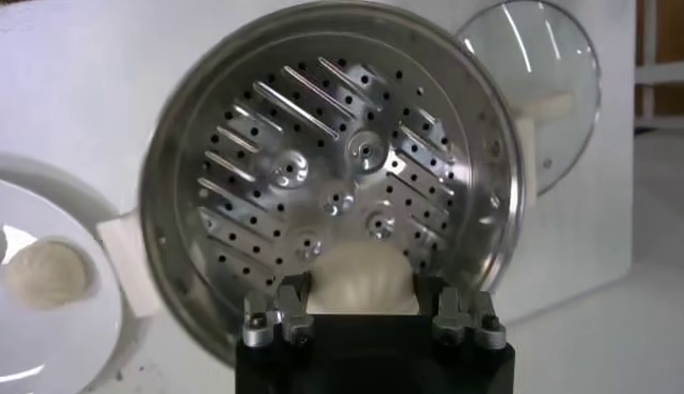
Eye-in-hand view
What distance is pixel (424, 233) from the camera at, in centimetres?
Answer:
34.2
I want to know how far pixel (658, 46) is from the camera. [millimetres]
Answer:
1144
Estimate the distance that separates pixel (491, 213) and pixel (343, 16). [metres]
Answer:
0.205
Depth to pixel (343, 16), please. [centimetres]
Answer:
24.9
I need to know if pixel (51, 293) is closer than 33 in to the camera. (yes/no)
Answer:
yes
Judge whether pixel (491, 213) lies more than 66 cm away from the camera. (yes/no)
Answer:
no
